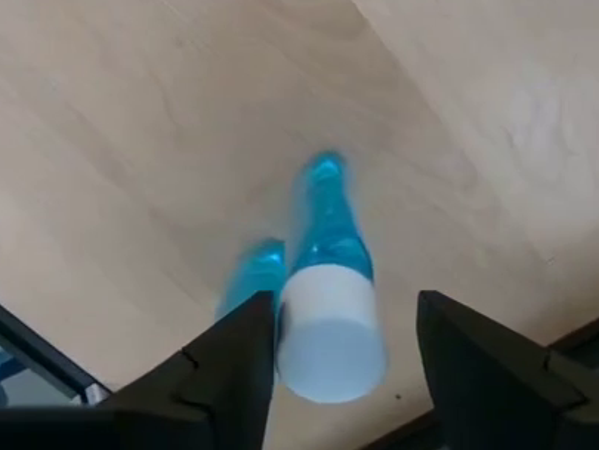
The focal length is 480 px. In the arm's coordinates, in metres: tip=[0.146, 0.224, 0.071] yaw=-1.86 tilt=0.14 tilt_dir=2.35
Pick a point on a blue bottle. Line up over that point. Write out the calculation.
Blue bottle: at (332, 350)
Going straight down, the gripper lands at: (345, 306)
Offset right in the picture ≈ -0.003 m
Offset up in the picture ≈ -0.001 m
Picture right, in the arm's axes = (cos(yaw), sin(yaw)) = (cos(-1.86), sin(-1.86)) = (-0.285, -0.958)
Picture up, in the arm's axes = (-sin(yaw), cos(yaw)) = (0.958, -0.285)
Move = offset right * picture right + offset up * picture up = -0.003 * (-0.285, -0.958) + (-0.001) * (0.958, -0.285) = (0.000, 0.003) m
Target = tip + move = (0.146, 0.224) + (0.000, 0.003) = (0.146, 0.227) m
Length of the move = sqrt(0.000^2 + 0.003^2) = 0.003 m
Lined up already (within 0.02 m)? 0.003 < 0.02, so yes
